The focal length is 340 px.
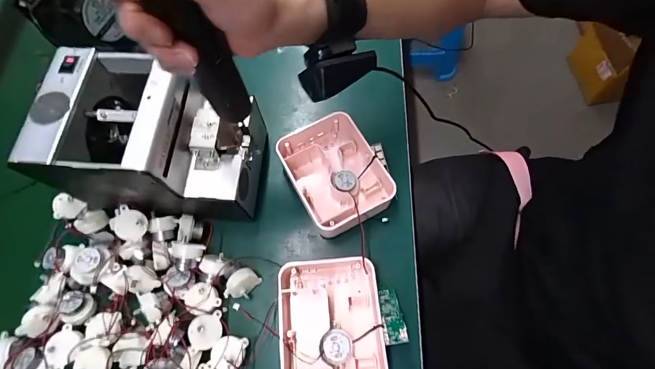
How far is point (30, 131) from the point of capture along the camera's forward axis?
291mm

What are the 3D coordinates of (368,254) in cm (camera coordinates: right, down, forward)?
(4.7, 8.0, 39.0)

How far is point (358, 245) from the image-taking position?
39.6cm

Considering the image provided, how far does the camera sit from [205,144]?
13.18 inches

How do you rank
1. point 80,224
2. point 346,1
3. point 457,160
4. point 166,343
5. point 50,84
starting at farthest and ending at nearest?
point 457,160, point 80,224, point 166,343, point 50,84, point 346,1

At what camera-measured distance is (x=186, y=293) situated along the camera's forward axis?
35.8 centimetres

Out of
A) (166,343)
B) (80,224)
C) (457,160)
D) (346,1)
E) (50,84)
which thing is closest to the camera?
(346,1)

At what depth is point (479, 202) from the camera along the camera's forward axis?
0.46 metres

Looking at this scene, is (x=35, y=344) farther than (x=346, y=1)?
Yes

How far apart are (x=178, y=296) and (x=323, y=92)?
0.850 ft

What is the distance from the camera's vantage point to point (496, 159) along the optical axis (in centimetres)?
49.3

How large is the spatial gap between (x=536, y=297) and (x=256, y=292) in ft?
1.04

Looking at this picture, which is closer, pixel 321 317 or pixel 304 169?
pixel 321 317

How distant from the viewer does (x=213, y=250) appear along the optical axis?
0.40 meters

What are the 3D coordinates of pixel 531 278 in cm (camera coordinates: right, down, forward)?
(23.9, 11.0, 39.9)

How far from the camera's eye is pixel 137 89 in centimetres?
38.8

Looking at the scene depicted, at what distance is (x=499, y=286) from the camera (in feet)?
1.34

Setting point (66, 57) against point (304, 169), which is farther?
point (304, 169)

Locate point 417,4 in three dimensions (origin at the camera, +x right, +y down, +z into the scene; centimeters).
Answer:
(7.8, -15.6, 29.5)

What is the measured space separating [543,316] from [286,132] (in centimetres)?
37.3

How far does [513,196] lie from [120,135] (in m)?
0.47

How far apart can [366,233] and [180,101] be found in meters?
0.24

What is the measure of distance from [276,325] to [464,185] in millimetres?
307
